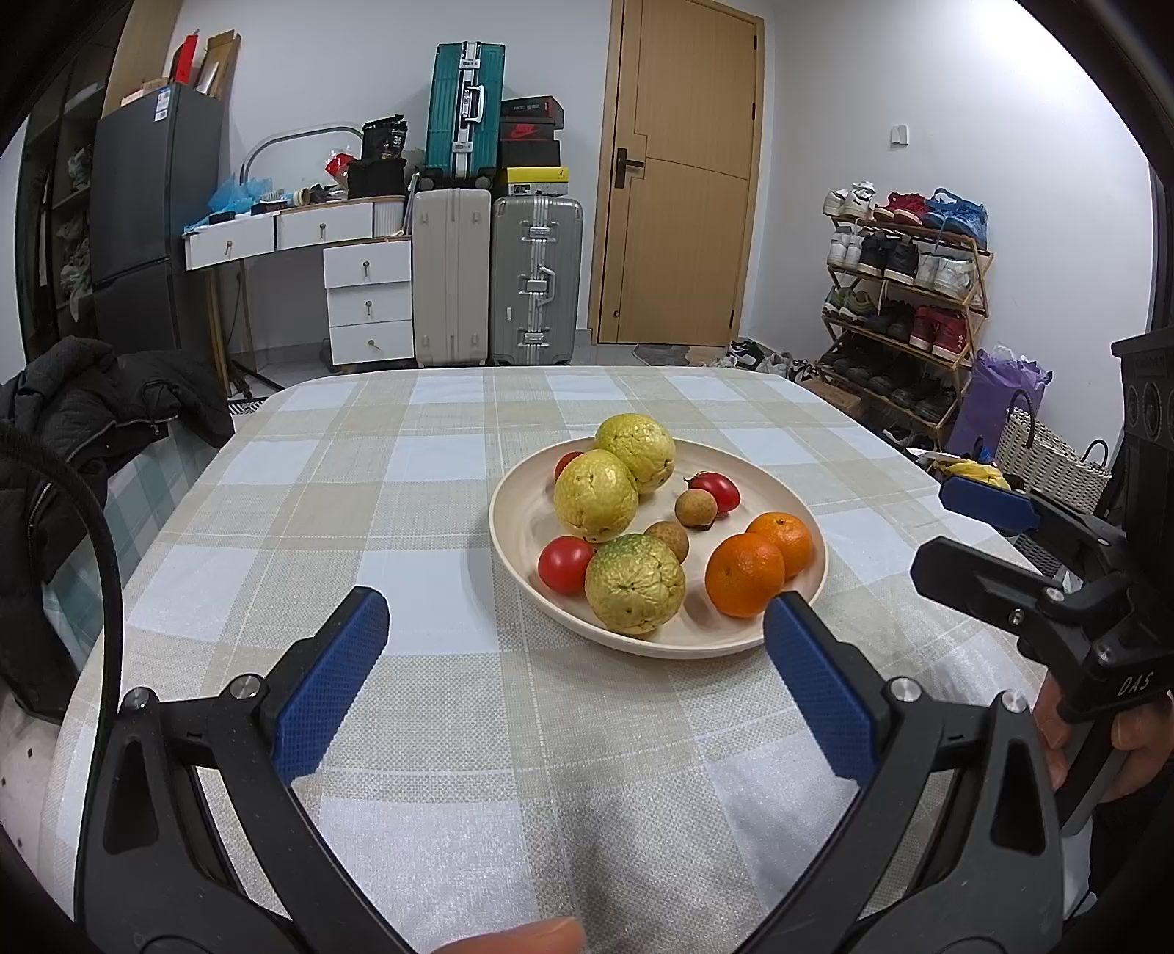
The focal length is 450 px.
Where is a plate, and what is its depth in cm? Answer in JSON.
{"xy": [523, 521], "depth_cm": 33.0}
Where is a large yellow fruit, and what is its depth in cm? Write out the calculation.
Position in the image: (596, 498)
Edges: (566, 527), (626, 467)
Span in the image = √((626 − 566)² + (527 − 467)²) = 85 px
Actual span ≈ 5.8 cm
Depth = focal length × actual span ÷ span in the image = 450 × 5.8 ÷ 85 = 30.7 cm
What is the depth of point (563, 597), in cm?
26.7
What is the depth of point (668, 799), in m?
0.161
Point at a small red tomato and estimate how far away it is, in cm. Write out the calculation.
Position in the image: (564, 558)
Edges: (556, 591), (572, 536)
Span in the image = √((572 − 556)² + (591 − 536)²) = 57 px
Actual span ≈ 3.5 cm
Depth = focal length × actual span ÷ span in the image = 450 × 3.5 ÷ 57 = 27.6 cm
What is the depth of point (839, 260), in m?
1.834
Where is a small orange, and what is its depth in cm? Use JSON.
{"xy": [743, 571], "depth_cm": 24.3}
